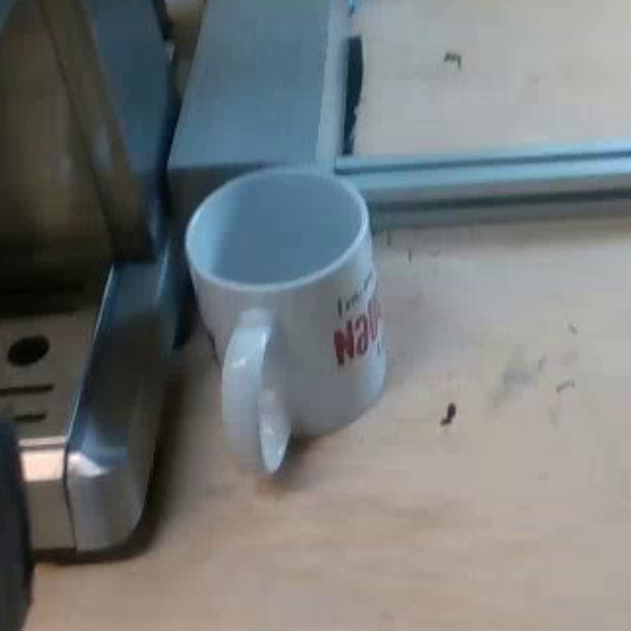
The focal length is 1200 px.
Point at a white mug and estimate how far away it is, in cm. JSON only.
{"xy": [278, 244], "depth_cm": 56.9}
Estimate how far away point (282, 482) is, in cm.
54.0
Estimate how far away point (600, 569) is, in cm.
48.7
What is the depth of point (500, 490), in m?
0.523
